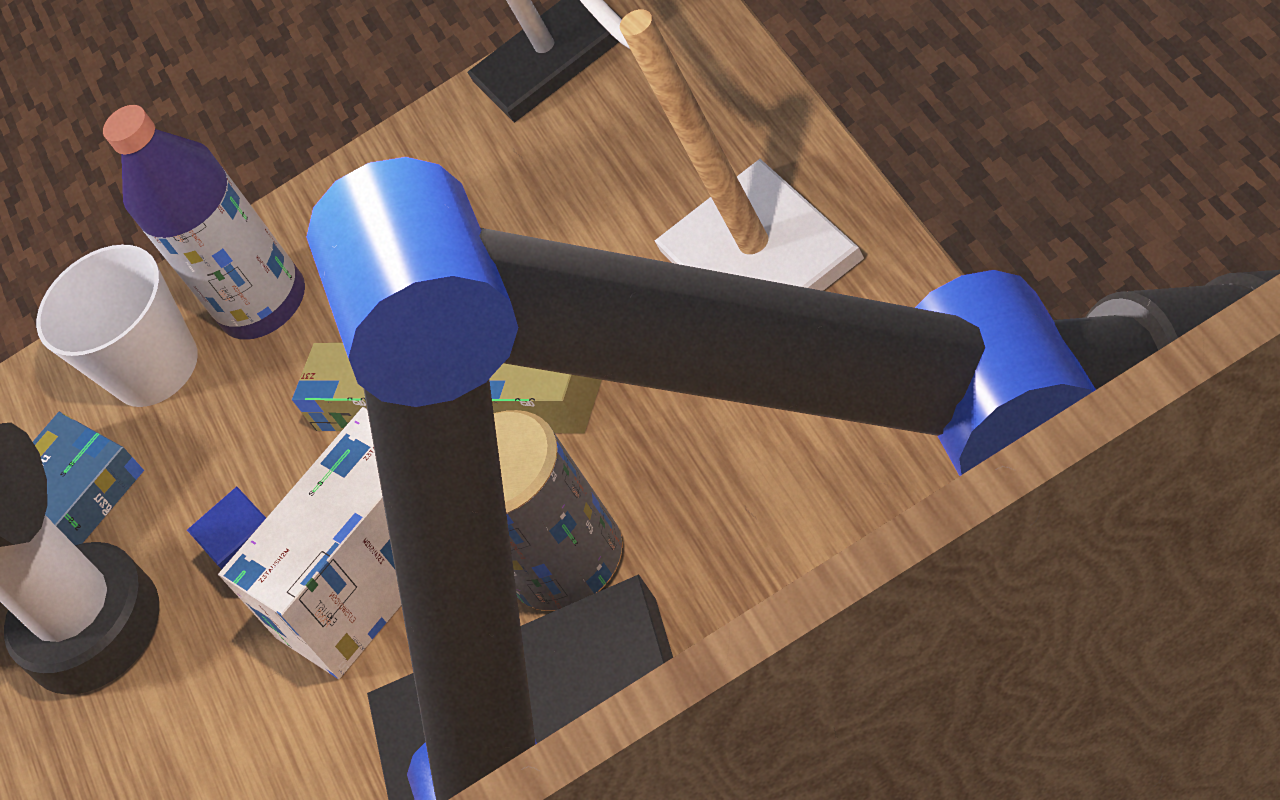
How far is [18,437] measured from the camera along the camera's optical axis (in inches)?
63.35

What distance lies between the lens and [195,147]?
1.749m

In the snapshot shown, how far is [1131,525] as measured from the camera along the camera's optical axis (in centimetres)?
88.5

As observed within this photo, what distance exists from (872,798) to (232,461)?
0.922 metres

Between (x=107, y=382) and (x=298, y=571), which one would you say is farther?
(x=107, y=382)

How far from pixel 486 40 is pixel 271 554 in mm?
1493

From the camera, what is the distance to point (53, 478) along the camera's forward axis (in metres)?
1.784

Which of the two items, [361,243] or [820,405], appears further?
[820,405]

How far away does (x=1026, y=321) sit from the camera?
3.723 ft

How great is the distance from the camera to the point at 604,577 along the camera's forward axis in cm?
159.1

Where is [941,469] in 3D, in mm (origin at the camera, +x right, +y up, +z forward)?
(174, -40, 1559)

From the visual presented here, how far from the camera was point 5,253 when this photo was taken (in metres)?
3.108

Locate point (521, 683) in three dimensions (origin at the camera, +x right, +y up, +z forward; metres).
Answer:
(-0.054, -0.129, 1.233)

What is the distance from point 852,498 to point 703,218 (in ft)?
0.807

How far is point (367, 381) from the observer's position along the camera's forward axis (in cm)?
104.1
